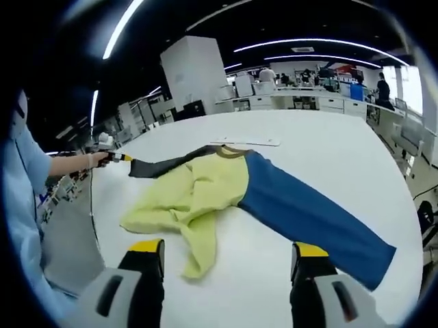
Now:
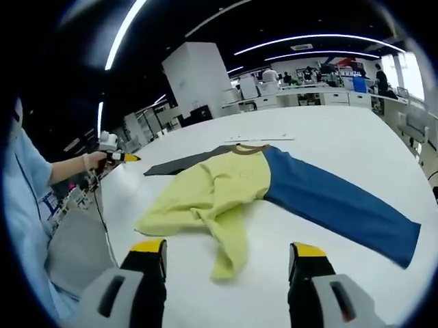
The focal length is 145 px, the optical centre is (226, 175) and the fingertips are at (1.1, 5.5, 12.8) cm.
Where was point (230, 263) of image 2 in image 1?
[198, 265]
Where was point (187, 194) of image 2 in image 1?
[169, 195]
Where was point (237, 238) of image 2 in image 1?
[207, 243]
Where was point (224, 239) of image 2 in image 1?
[194, 243]
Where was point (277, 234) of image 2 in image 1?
[246, 242]
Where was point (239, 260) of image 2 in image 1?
[207, 263]
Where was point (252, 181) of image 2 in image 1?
[229, 187]
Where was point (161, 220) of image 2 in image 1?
[144, 218]
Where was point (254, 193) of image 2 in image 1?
[229, 200]
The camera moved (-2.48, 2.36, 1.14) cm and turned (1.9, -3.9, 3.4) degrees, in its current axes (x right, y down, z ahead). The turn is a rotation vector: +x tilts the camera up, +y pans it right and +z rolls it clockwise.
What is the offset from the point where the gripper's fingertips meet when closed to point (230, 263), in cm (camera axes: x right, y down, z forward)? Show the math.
In image 1: (198, 265)
Lens distortion: too large to triangulate
Depth ≈ 16.5 cm
Right of the camera ≈ 0.6 cm
Down from the camera ≈ 11.7 cm
From the fingertips = (right, down, depth) − fingertips = (0.6, 11.7, 16.5) − (1.1, 5.5, 12.8) = (-0.5, 6.2, 3.7) cm
Between the fingers? no
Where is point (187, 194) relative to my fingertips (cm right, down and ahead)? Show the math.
In image 1: (169, 195)
Lens distortion: small
With the camera's turn undone = (169, 195) rotated by (-1.9, 3.9, -3.4) degrees = (181, 202)
Shift in y = 202 − 194 = 8 px, too small to triangulate
Depth ≈ 35.3 cm
Right of the camera ≈ -9.6 cm
Down from the camera ≈ 4.9 cm
From the fingertips = (right, down, depth) − fingertips = (-9.6, 4.9, 35.3) − (1.1, 5.5, 12.8) = (-10.7, -0.6, 22.5) cm
Between the fingers? no
